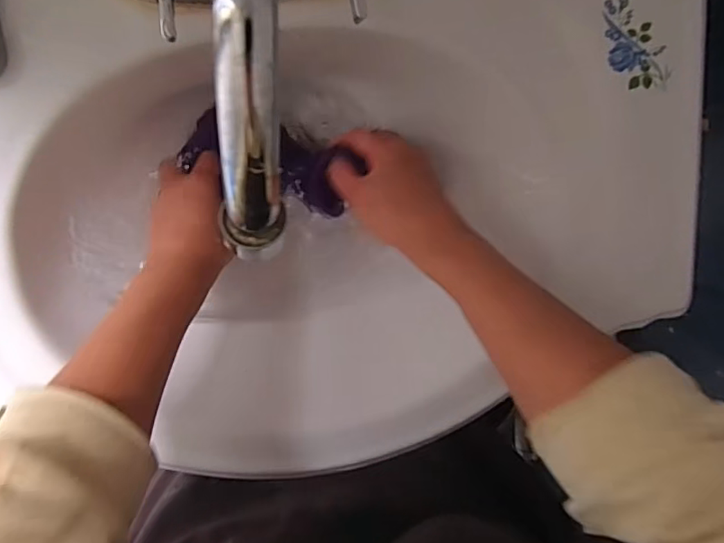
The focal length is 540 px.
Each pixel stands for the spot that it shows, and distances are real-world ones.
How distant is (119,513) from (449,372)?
0.877 feet

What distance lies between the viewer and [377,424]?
0.45 m

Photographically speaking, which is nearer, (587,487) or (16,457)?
(16,457)

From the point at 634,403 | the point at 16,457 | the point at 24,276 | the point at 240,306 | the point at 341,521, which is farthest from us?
the point at 240,306

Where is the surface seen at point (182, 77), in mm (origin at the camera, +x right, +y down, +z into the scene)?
(-142, -153, 401)

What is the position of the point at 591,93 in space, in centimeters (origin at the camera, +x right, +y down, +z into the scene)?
(16.0, -12.7, 39.5)

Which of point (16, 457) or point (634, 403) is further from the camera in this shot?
point (634, 403)

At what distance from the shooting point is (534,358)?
32.2cm

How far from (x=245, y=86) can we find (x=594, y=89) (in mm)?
332

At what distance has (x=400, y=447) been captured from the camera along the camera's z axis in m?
0.44

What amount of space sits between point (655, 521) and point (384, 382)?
8.56 inches

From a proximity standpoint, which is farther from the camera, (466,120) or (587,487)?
(466,120)

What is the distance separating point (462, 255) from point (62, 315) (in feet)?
0.94

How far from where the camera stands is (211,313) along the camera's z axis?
440mm

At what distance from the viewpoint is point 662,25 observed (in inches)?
15.04

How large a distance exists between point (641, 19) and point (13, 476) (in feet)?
1.49

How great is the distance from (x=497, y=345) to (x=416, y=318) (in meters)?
0.13

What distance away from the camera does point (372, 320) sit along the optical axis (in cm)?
47.0

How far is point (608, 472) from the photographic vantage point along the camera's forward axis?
288 mm

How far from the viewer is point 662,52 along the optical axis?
387 millimetres

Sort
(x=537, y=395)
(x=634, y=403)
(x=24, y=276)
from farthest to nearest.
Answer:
1. (x=24, y=276)
2. (x=537, y=395)
3. (x=634, y=403)

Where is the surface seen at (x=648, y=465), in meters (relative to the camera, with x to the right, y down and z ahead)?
(0.126, 0.085, 0.275)

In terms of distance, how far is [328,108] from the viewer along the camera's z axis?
46.3cm
